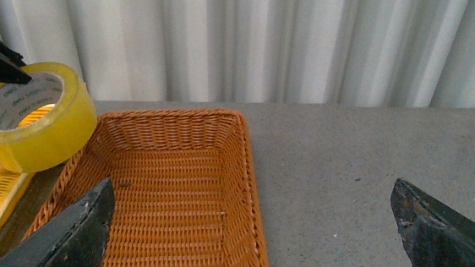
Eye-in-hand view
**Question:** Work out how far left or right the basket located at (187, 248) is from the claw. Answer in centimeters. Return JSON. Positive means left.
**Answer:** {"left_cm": 4.5}

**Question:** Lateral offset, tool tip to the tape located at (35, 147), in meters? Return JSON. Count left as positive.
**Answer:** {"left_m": 0.176}

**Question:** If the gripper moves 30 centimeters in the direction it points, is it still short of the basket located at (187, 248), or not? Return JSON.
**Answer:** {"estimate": false}

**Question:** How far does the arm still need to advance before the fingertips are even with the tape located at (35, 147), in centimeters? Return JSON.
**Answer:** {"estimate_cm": 17.1}

